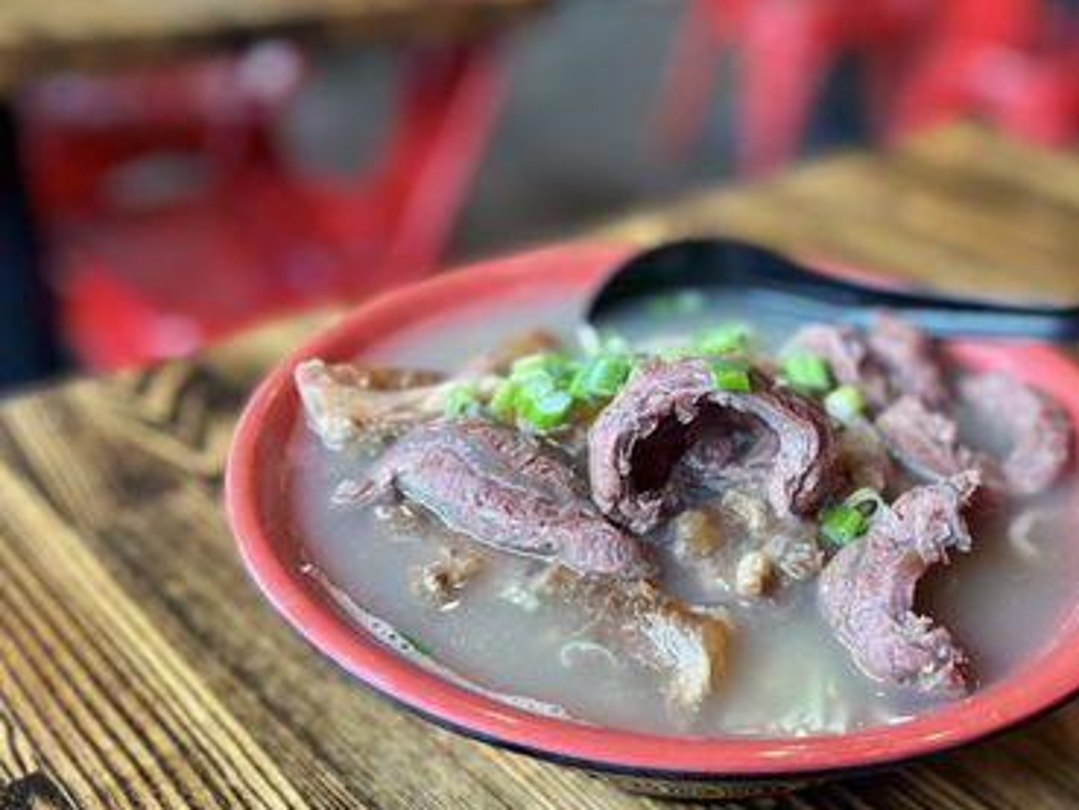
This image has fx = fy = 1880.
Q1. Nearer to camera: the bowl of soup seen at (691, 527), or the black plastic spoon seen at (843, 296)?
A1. bowl of soup

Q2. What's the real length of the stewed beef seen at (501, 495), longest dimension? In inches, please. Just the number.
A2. 3

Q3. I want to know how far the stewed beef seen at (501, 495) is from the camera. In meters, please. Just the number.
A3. 0.44

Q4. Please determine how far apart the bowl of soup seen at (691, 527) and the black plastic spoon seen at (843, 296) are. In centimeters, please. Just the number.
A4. 12

